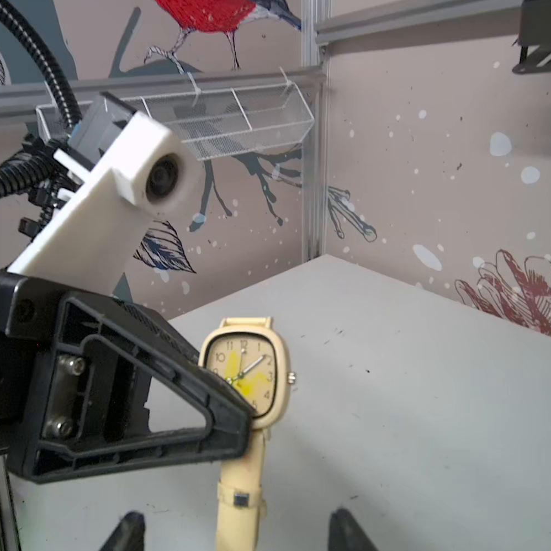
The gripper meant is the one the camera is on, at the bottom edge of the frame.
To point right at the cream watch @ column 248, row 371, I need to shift 0.3 cm right and 1.3 cm up.
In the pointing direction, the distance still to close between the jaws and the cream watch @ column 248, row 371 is 4.7 cm.
